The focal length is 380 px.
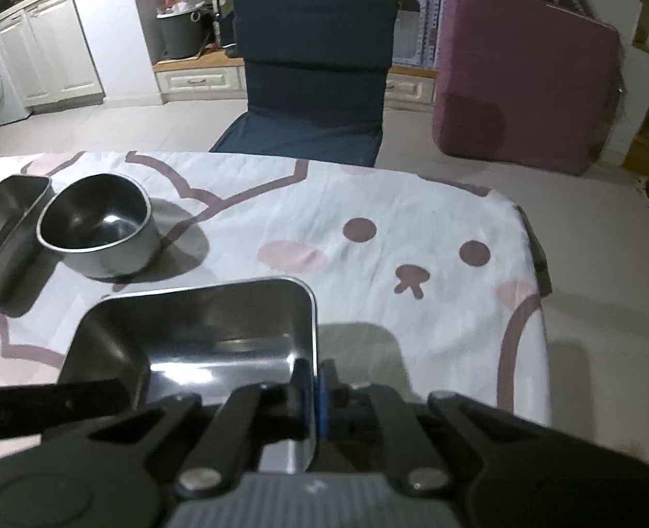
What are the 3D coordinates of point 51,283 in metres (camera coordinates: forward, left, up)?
(0.275, 0.239, -0.014)

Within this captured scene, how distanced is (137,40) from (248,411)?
227.3 centimetres

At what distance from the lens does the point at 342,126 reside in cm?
97.1

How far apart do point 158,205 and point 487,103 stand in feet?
4.908

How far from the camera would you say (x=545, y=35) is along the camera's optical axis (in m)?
1.125

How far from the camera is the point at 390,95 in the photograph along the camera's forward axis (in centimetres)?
178.7

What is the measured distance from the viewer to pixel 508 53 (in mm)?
1222

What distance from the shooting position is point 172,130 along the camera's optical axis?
1797 millimetres

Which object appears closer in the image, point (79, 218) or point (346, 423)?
point (346, 423)

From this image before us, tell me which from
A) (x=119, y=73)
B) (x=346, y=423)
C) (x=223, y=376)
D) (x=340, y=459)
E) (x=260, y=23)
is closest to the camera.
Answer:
(x=346, y=423)

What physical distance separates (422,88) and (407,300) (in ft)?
5.758

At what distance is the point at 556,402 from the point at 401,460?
1.163 metres

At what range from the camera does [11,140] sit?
2.012 meters

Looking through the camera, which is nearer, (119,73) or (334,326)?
(334,326)

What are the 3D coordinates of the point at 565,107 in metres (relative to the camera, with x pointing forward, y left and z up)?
(1.347, -1.060, 0.695)

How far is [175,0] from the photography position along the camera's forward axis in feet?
5.131

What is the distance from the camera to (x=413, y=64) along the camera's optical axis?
64.63 inches

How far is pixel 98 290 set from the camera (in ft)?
0.886

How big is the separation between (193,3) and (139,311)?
2098 millimetres

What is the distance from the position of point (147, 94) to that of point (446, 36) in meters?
1.684

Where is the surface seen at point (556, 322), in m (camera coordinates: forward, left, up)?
(1.101, -0.775, -0.188)

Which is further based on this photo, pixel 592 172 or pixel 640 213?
pixel 592 172

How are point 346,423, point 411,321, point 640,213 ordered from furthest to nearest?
1. point 640,213
2. point 411,321
3. point 346,423
